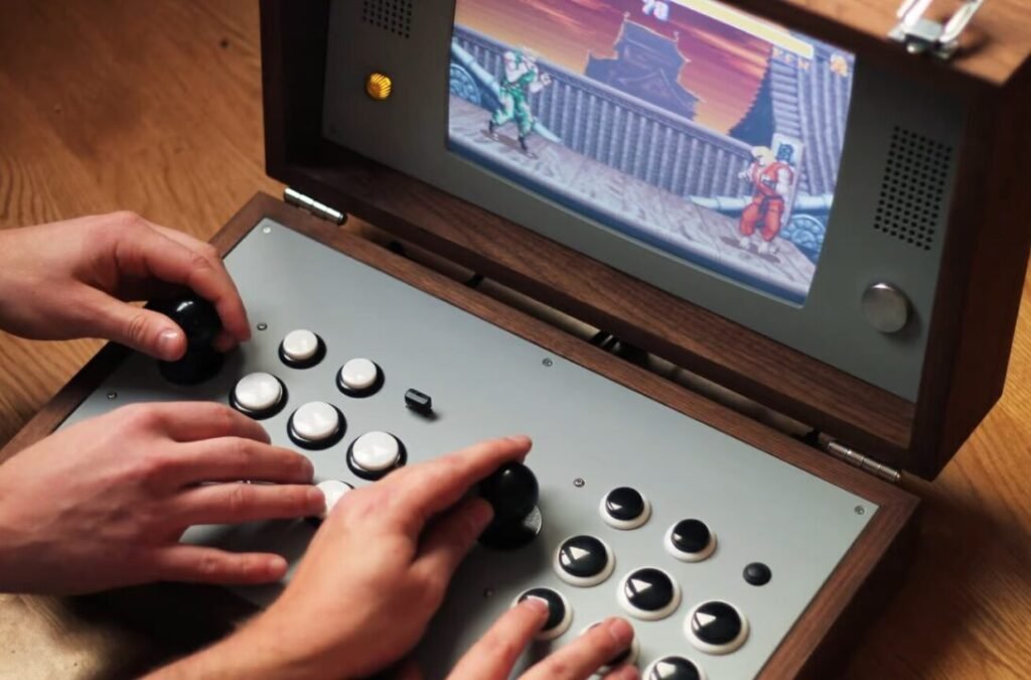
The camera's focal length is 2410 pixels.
Operator: How wide does the hand have to open to take the speaker grille seen at 913,187?
1. 0.04 m 2. 0.02 m
Robot: 1
Operator: What is the distance between the camera and the speaker grille seen at 913,187?
1. 0.82 m 2. 1.45 m 3. 4.50 m 4. 2.56 m
Robot: 2
Operator: how big is the speaker grille seen at 913,187 lengthwise
1. 0.04 m 2. 0.06 m 3. 0.10 m 4. 0.15 m
Robot: 2
